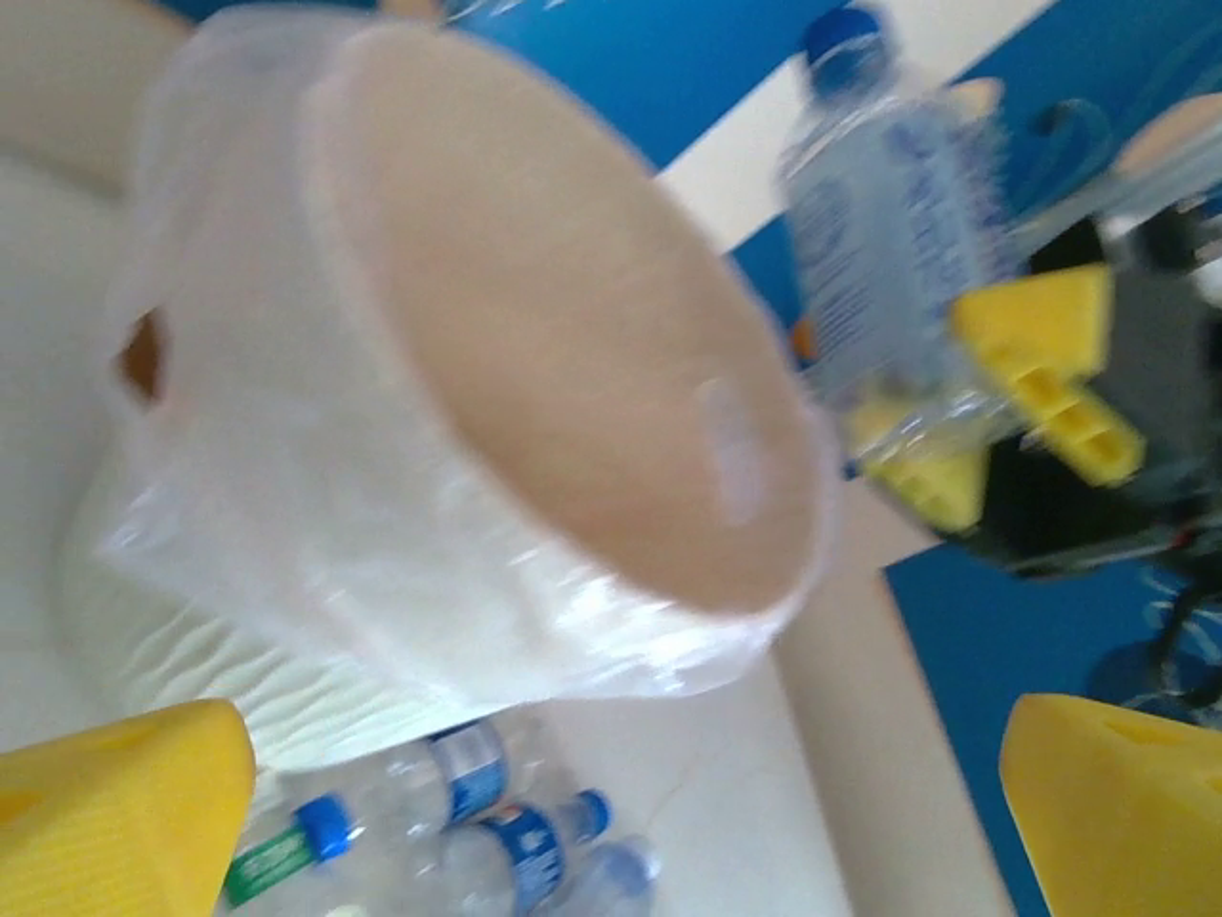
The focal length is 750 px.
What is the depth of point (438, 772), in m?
0.412
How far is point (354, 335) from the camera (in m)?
0.183
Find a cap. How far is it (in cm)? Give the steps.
Location: (325, 822)
Opposite edges: (313, 801), (340, 854)
Size in pixels = sqrt((340 - 313)^2 + (854 - 801)^2) = 59 px
Actual size: about 2.9 cm
Distance = focal length * actual size / size in pixels = 750 * 2.9 / 59 = 36.9 cm
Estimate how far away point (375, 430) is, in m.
0.185
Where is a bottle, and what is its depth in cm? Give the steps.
Location: (892, 199)
Opposite edges: (793, 246), (1002, 211)
Size in pixels = sqrt((1002 - 793)^2 + (246 - 211)^2) = 212 px
Actual size: about 6.8 cm
Distance = focal length * actual size / size in pixels = 750 * 6.8 / 212 = 24.1 cm
